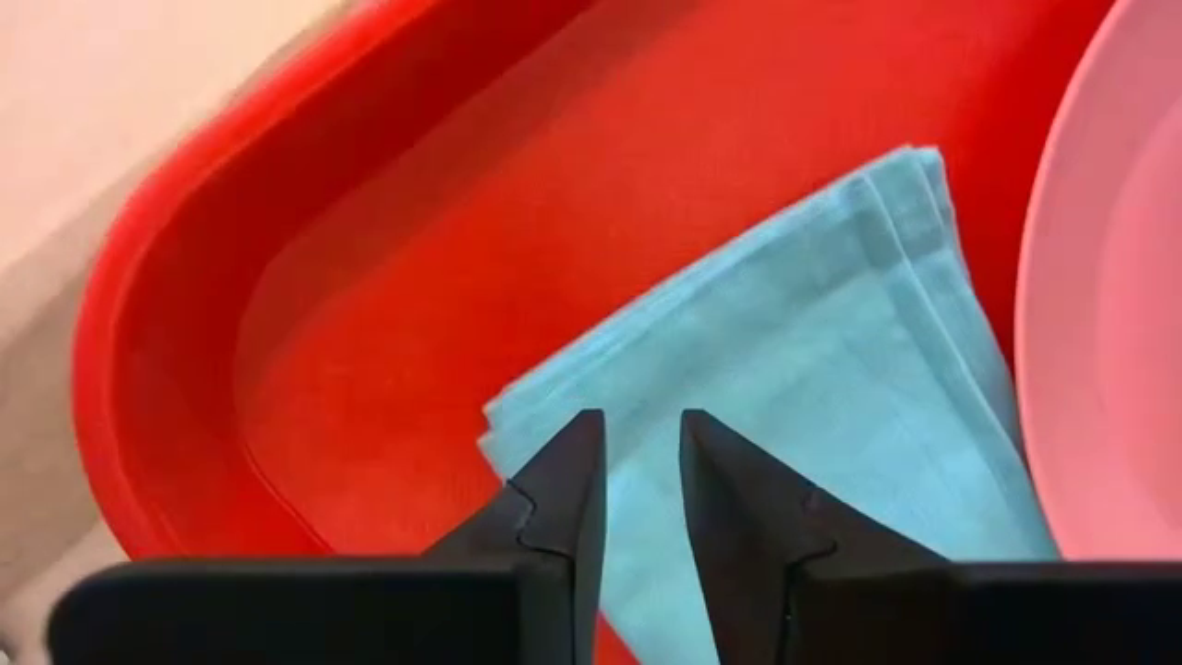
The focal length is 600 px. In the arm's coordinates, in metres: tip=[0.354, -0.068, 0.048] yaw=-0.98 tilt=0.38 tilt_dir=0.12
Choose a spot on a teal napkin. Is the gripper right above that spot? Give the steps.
Teal napkin: at (815, 335)
Where the gripper would land: (606, 411)
Error right in the image ≈ 0.055 m
Error up in the image ≈ 0.019 m
Image right, in the arm's axes = (cos(yaw), sin(yaw)) = (cos(-0.98), sin(-0.98)) = (0.557, -0.830)
Image up, in the arm's axes = (-sin(yaw), cos(yaw)) = (0.830, 0.557)
Move = error right × image right + error up × image up = 0.055 × (0.557, -0.830) + 0.019 × (0.830, 0.557) = (0.046, -0.035) m
Target = tip + move = (0.354, -0.068) + (0.046, -0.035) = (0.400, -0.103) m
Distance to move = √(0.046² + (-0.035)²) = 0.058 m
Lined up (within 0.02 m)? 0.058 ≥ 0.02, so no
